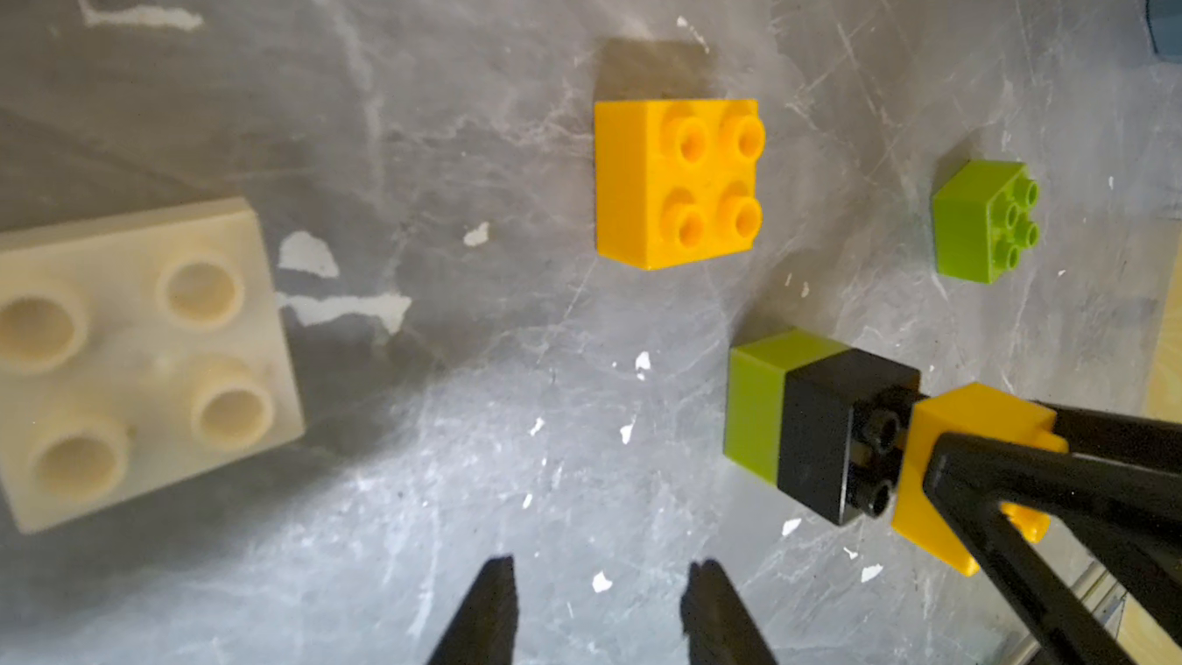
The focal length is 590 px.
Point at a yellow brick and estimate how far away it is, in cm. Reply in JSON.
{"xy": [678, 154], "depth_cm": 11.2}
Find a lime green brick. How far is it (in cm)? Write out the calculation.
Position in the image: (982, 205)
Opposite edges: (984, 160), (989, 283)
Size in pixels = sqrt((989 - 984)**2 + (283 - 160)**2) = 123 px
Physical size ~ 4.3 cm
Distance = focal length * physical size / size in pixels = 590 * 4.3 / 123 = 20.6 cm
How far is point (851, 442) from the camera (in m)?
0.137
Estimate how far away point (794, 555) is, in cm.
20.3
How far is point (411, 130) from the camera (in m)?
0.105
